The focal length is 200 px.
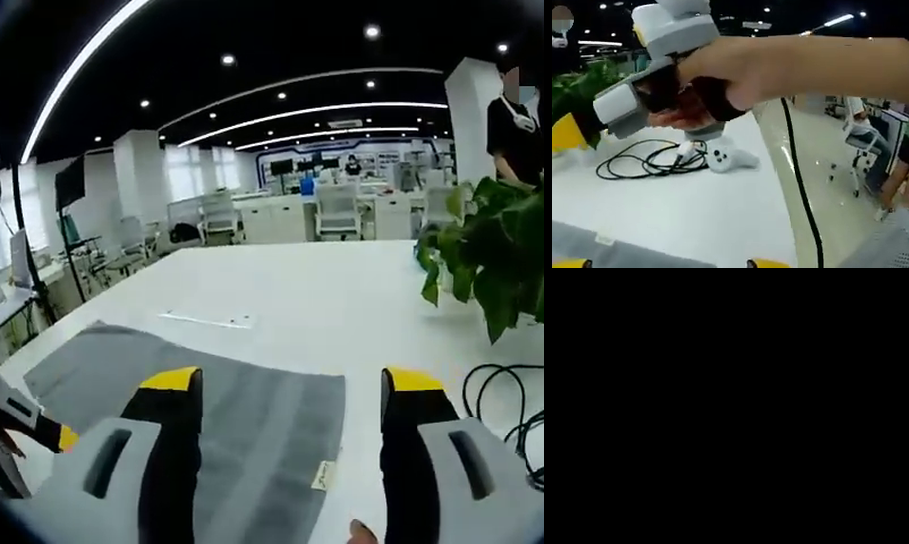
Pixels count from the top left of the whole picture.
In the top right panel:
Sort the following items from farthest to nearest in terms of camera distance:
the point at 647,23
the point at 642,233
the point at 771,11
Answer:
the point at 771,11
the point at 642,233
the point at 647,23

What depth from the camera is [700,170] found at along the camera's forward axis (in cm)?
49.3

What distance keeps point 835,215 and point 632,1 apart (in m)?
4.995

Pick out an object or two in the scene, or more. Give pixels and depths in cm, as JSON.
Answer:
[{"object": "white table", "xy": [694, 215], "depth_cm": 33.4}]

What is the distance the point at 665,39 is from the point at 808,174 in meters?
2.554

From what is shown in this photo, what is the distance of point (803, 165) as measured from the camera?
2.622 m

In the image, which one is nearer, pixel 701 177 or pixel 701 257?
pixel 701 257

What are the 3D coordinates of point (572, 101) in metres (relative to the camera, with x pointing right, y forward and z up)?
(-0.389, 0.396, 0.103)

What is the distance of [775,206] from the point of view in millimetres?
381

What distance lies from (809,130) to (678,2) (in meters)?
4.379

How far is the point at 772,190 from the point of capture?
1.428 ft

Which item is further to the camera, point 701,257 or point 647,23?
point 701,257

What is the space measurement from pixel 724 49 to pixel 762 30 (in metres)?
6.085

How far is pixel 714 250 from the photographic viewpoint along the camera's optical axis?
10.35 inches

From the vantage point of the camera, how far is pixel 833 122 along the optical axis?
16.664ft

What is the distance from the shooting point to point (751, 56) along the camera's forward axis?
0.152 meters

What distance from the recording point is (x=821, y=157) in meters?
2.899

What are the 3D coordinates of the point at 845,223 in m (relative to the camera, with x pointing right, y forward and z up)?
(1.160, 1.567, -0.750)
